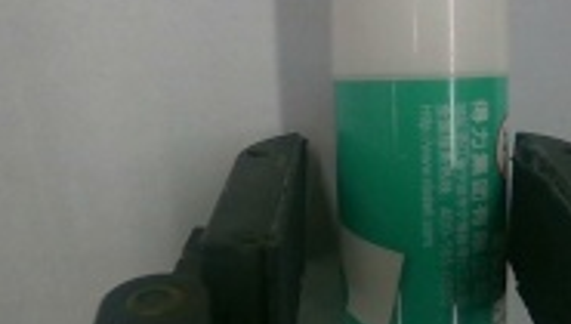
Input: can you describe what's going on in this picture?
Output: a green and white tube, which looks like a glue stick, is standing upright between two dark gripper jaws. the background is a plain, pale grey surface, and the picture is a bit dim and blurry.
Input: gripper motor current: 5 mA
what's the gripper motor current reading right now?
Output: 5 mA
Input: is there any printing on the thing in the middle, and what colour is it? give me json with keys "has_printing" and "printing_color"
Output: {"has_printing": true, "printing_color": "white"}
Input: From this vantage point, how far off is the glue stick located at (x=421, y=165)?
Output: 7.6 cm
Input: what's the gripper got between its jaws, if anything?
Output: a green and white tube
